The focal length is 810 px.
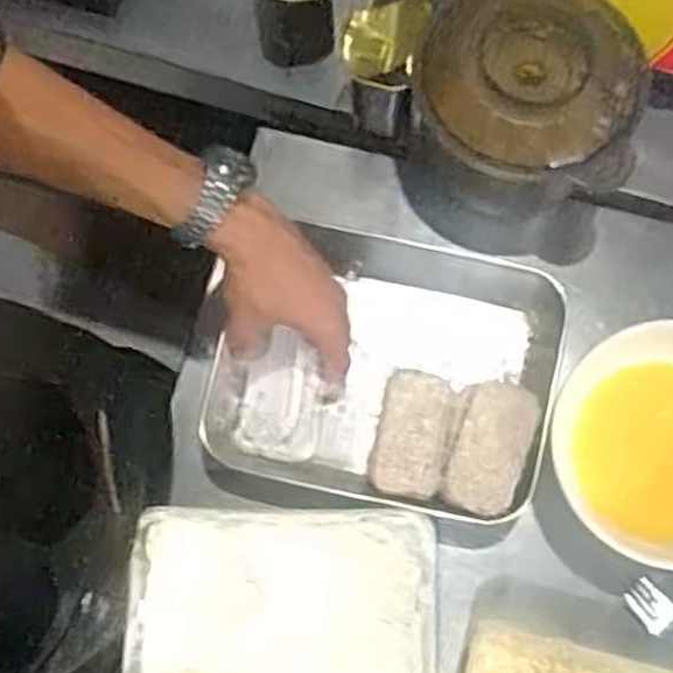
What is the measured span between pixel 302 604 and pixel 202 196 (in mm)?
296

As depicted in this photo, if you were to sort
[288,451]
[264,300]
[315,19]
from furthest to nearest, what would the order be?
[315,19], [288,451], [264,300]

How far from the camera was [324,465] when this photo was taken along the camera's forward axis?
2.097 ft

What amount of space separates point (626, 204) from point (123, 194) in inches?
16.95

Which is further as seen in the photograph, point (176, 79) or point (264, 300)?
point (176, 79)

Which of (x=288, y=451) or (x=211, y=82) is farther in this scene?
(x=211, y=82)

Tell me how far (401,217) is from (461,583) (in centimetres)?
31.5

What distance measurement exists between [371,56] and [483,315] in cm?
22.8

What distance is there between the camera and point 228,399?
0.642 m

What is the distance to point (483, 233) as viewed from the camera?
706 millimetres

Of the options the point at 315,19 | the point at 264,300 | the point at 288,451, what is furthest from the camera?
the point at 315,19

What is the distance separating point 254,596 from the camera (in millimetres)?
586

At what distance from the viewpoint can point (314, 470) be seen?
2.091 ft

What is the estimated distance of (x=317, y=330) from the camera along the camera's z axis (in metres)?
0.577

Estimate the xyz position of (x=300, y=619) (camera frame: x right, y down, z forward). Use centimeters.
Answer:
(-2.7, 20.7, 58.0)

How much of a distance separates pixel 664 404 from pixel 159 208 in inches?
15.02

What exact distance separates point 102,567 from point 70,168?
0.228 m

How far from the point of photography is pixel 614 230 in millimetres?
702

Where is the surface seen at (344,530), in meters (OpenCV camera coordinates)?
(0.006, 0.142, 0.587)

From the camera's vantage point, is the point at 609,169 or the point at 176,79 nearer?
the point at 609,169

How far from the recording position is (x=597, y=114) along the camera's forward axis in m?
0.603

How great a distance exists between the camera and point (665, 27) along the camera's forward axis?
65.1 cm

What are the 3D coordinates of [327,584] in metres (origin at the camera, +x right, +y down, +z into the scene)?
(-0.007, 0.182, 0.583)
